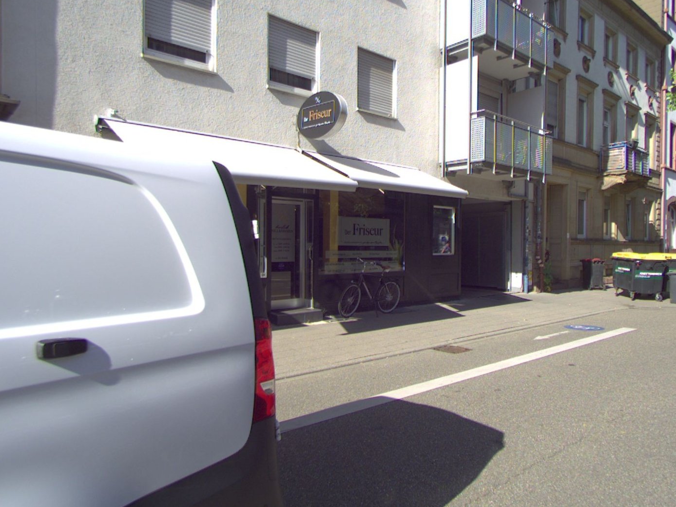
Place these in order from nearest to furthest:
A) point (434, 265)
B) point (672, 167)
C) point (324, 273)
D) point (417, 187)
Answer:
point (417, 187) → point (324, 273) → point (434, 265) → point (672, 167)

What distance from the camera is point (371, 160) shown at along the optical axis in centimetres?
1016

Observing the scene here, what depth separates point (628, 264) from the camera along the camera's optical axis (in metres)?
14.5

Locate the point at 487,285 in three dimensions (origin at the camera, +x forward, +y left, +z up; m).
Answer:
(16.01, -4.97, -1.01)

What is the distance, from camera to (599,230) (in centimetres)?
1824

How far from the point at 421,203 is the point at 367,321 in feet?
11.9

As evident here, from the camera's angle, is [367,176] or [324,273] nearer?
[367,176]

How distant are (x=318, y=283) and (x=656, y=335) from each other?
6.09 metres

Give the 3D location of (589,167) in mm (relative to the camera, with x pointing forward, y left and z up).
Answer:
(17321, -9094, 2952)

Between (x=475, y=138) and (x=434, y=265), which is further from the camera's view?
(x=434, y=265)

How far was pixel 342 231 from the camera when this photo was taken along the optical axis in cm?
1010

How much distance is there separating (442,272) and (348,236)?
3.26m

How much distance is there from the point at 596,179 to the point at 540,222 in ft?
15.2

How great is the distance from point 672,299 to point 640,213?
318 inches

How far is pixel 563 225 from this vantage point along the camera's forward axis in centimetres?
1676

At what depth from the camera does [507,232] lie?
49.5ft

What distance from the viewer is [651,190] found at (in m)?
21.8

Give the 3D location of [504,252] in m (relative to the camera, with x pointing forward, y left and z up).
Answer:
(15.27, -5.28, 0.02)

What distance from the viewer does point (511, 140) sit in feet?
38.4

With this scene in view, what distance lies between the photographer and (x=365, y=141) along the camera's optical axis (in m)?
10.4

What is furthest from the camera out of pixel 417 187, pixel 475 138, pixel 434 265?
pixel 434 265

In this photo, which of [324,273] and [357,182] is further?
[324,273]

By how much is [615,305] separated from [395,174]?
24.6 ft
